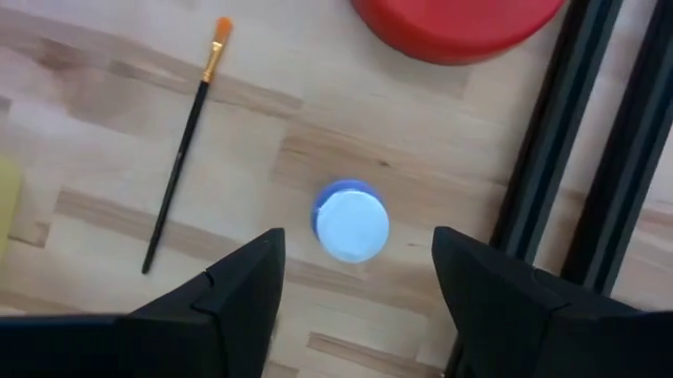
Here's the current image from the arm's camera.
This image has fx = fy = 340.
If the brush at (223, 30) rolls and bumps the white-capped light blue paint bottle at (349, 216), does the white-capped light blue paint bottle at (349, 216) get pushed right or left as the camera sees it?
right
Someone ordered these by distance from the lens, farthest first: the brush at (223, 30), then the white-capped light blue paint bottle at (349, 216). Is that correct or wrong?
correct
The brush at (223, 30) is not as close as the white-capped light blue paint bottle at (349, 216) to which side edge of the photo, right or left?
right
